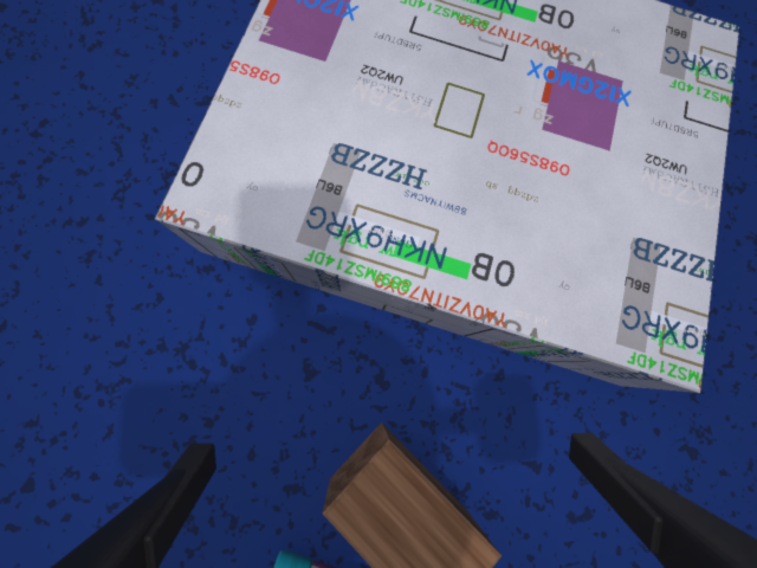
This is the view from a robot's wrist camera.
<question>Looking down from my wrist, is pixel (45, 331) off to my left? Return a boolean.</question>
<answer>true</answer>
<question>With respect to the gripper, is the box at pixel (480, 170) located on the left or on the right?</question>
<answer>right</answer>
<question>Report the distance the box at pixel (480, 170) lies ahead of the fingertips along the gripper's heading. A rough figure will do.</question>
<answer>~2 in</answer>
<question>The block at pixel (402, 511) within 2 in of the fingers' ends? Return a boolean.</question>
<answer>true</answer>
<question>What's the lateral misalignment of pixel (503, 156) relative to the jaws? A rough figure will do.</question>
<answer>right 2 in</answer>
<question>Please check if the fingers are aligned to pixel (371, 297) within 2 in. Return a boolean.</question>
<answer>true</answer>
<question>How far away along the pointing direction is pixel (371, 297) from the gripper fingertips? A rough figure will do.</question>
<answer>~2 in</answer>
<question>what's the forward distance to pixel (503, 156) from the fingertips along the gripper's pointing direction
A rough figure will do.</question>
<answer>~2 in</answer>
